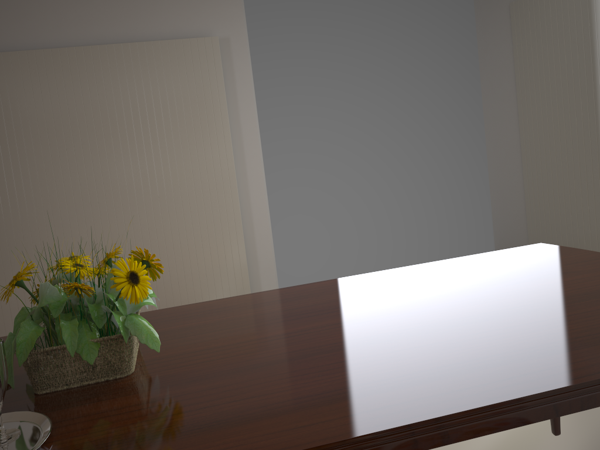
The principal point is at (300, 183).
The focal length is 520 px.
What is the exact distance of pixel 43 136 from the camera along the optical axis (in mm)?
3493

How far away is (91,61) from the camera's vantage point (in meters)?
3.53

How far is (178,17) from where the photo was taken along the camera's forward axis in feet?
12.1

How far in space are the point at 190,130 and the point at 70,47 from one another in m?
0.96

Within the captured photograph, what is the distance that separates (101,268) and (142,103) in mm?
2807

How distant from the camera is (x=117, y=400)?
2.80 ft

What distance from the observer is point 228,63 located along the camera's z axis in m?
3.79

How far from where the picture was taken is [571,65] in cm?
321

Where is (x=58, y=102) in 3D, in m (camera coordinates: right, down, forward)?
(-1.63, -0.55, 3.50)

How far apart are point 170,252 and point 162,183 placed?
0.50m

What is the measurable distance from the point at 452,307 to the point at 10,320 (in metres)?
3.39

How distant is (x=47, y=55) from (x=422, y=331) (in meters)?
3.34

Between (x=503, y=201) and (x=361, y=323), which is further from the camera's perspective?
(x=503, y=201)

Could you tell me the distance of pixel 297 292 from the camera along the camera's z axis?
1338mm

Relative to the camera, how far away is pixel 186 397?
0.84 metres

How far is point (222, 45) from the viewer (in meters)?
3.77

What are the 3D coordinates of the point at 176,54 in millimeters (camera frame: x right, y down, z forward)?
(-867, -909, 3641)

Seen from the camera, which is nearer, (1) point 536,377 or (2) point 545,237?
(1) point 536,377

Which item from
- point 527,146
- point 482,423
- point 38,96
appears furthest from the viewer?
point 527,146

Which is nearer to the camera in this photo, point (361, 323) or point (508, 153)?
point (361, 323)

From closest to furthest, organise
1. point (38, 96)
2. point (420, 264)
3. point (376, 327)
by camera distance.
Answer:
1. point (376, 327)
2. point (420, 264)
3. point (38, 96)

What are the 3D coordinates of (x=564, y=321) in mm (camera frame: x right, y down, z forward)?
(490, 256, 959)

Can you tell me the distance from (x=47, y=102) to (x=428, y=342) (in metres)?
3.30
